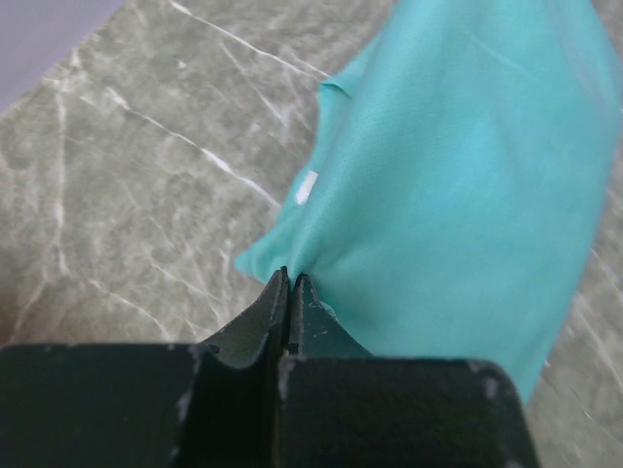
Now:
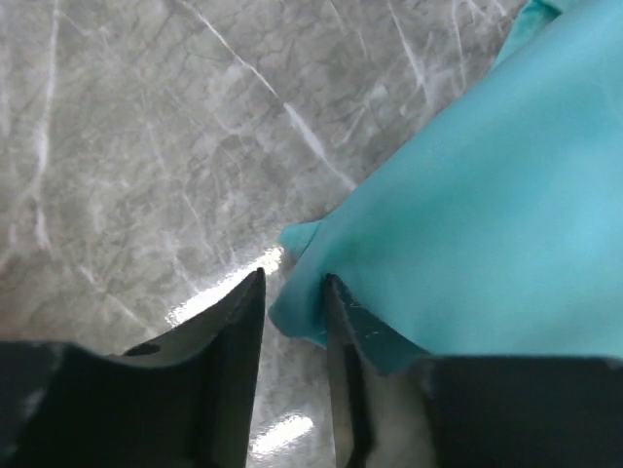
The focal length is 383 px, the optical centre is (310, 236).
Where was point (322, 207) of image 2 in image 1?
[235, 200]
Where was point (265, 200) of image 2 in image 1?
[200, 206]
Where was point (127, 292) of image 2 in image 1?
[122, 288]
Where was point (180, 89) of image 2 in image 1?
[139, 157]
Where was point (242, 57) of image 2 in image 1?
[172, 130]
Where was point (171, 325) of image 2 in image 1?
[154, 301]
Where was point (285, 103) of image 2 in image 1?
[202, 149]
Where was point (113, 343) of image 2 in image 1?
[117, 325]
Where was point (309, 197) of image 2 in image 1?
[226, 197]
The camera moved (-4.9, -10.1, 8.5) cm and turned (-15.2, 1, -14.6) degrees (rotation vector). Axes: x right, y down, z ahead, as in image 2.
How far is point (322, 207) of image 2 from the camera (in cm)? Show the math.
Same point in image 1: (235, 200)
Lens distortion: small
Corrected for the turn = (235, 200) rotated by (15.2, -1, 14.6) degrees = (248, 72)
Parallax in y = 72 - 207 = -135 px
Pixels from centre = 72 - 236 = -164 px
Depth = (focal length * move down - pixels from centre * move ahead) / parallax = (383 * (-10.1) - (-164) * 8.5) / (-135) = (-3868.3 - (-1394)) / (-135) = -2474.3 / (-135) = 18.3 cm
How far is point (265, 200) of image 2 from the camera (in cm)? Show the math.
Same point in image 1: (200, 206)
Lens distortion: small
Corrected for the turn = (200, 206) rotated by (15.2, -1, 14.6) degrees = (210, 69)
Parallax in y = 69 - 200 = -131 px
Pixels from centre = 69 - 236 = -167 px
Depth = (focal length * move down - pixels from centre * move ahead) / parallax = (383 * (-10.1) - (-167) * 8.5) / (-131) = (-3868.3 - (-1419.5)) / (-131) = -2448.8 / (-131) = 18.7 cm
